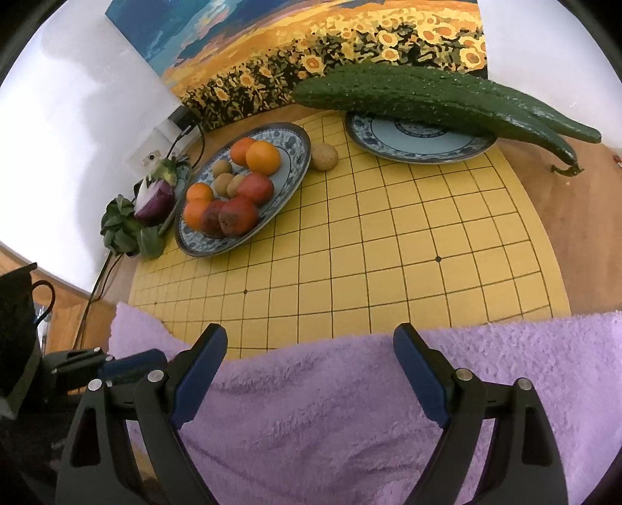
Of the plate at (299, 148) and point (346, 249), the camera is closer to point (346, 249).
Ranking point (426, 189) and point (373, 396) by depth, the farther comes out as point (426, 189).
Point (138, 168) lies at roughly 367 mm from the camera.
